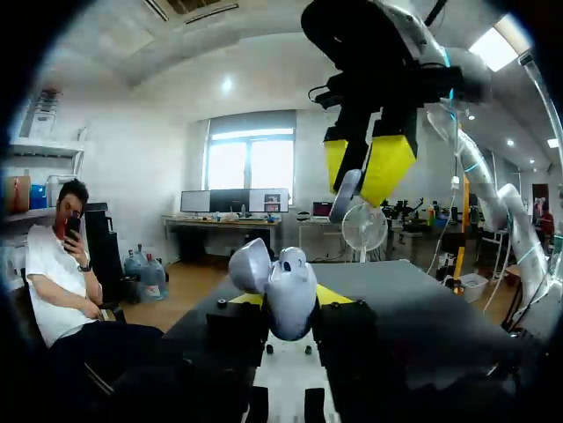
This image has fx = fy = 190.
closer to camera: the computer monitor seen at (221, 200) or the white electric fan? the white electric fan
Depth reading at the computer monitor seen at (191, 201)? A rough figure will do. 102 inches
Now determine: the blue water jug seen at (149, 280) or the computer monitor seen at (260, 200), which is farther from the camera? the computer monitor
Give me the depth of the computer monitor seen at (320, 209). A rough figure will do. 106 inches
